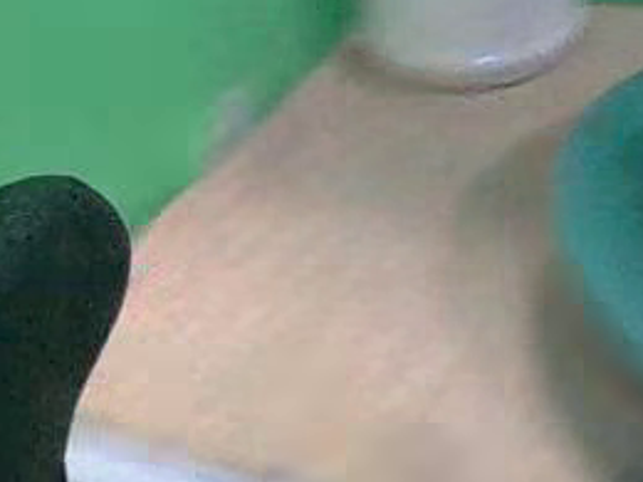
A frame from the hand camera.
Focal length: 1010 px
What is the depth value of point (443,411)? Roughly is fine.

Approximately 0.29 m.

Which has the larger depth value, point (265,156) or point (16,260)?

Point (265,156).

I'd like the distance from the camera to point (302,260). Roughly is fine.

Approximately 0.35 m.

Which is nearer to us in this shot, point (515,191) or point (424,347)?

Point (424,347).

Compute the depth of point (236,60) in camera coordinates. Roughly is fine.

Approximately 0.40 m.

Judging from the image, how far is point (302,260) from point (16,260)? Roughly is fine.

Approximately 0.27 m.

